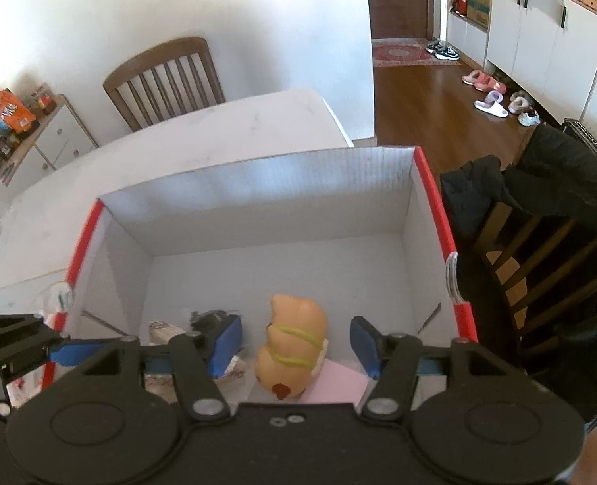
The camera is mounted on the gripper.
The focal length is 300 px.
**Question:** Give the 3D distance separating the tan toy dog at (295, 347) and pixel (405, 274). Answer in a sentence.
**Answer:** The real-world distance between the tan toy dog at (295, 347) and pixel (405, 274) is approximately 12.4 cm.

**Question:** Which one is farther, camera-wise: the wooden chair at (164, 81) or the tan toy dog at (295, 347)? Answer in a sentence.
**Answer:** Between the wooden chair at (164, 81) and the tan toy dog at (295, 347), the object deeper in the scene is the wooden chair.

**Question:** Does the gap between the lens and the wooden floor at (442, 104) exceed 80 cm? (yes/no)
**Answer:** Yes

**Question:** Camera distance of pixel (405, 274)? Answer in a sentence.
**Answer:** Pixel (405, 274) is at a depth of 25.5 cm.

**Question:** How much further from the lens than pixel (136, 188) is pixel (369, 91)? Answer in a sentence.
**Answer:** Measured from the camera, pixel (369, 91) sits behind pixel (136, 188) by 93.3 cm.

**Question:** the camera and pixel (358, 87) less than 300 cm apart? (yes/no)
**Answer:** Yes

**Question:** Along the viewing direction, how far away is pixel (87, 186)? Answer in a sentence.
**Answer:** The camera sees pixel (87, 186) at a depth of 44.5 cm.

